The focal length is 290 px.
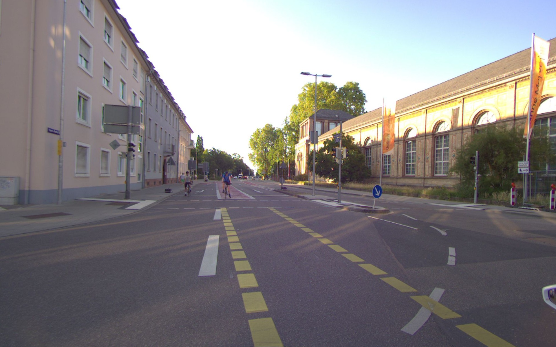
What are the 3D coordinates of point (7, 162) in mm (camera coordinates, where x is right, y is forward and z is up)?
(-10756, 11267, 479)

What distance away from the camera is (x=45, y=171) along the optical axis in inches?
467

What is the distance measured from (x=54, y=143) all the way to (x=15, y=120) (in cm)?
150

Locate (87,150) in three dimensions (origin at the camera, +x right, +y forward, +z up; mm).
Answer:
(-10683, 15793, 1328)

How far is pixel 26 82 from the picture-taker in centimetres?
1134

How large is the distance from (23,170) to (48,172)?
2.80 feet

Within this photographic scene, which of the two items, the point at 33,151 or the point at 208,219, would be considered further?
the point at 33,151

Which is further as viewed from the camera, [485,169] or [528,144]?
[485,169]

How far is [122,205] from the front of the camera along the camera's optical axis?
12507 mm

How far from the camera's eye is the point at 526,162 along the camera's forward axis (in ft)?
64.9

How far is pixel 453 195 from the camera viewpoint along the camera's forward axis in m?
21.6

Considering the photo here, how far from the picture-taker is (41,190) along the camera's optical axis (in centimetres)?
1168

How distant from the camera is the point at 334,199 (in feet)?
55.4

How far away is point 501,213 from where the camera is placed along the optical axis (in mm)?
13654

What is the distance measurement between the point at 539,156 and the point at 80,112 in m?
27.5

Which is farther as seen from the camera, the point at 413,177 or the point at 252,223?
the point at 413,177

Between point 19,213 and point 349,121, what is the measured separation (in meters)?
53.8

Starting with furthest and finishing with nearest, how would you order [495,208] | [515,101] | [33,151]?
[515,101] > [495,208] > [33,151]

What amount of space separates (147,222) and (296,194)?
13.2m

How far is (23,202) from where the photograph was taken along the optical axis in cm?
1095

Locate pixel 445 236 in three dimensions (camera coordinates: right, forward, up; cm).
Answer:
(419, 723, -149)

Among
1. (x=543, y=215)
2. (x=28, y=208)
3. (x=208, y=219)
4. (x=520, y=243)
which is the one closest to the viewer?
(x=520, y=243)

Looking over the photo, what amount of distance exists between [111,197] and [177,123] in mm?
38666
